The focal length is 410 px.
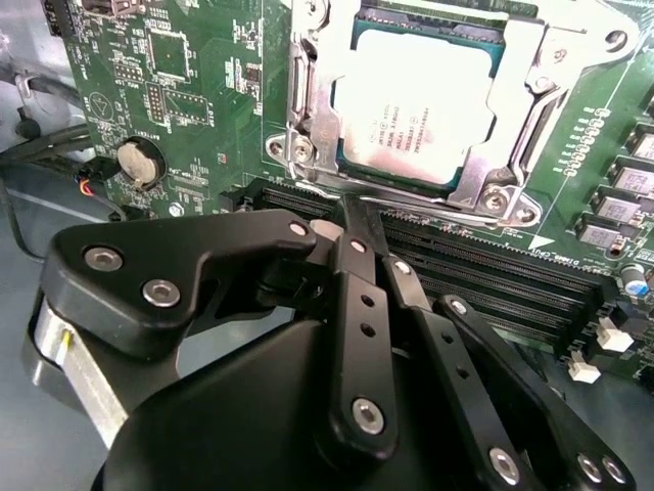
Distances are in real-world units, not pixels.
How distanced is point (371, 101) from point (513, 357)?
8.6cm

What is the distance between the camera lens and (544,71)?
110 mm

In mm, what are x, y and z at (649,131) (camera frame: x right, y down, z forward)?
(89, -30, 110)

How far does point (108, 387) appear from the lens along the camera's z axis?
0.212 ft

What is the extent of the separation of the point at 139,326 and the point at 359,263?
6.3cm

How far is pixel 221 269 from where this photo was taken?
0.09 meters

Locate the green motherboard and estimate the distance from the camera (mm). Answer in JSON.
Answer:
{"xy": [184, 92], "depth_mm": 159}

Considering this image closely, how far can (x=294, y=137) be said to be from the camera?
0.15 metres

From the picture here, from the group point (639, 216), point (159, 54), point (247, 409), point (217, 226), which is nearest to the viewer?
point (247, 409)

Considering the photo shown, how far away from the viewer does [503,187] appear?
0.13m

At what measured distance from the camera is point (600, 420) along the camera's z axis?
0.15 m

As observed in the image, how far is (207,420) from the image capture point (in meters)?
0.06

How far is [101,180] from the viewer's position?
18.9cm

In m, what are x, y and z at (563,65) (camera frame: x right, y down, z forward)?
(0.065, -0.048, 0.109)

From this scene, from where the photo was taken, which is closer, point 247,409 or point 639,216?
point 247,409

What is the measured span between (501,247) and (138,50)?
0.16 meters

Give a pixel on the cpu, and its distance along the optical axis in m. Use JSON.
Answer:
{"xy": [420, 102], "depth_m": 0.124}

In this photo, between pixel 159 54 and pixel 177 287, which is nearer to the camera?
pixel 177 287

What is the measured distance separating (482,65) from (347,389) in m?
0.10
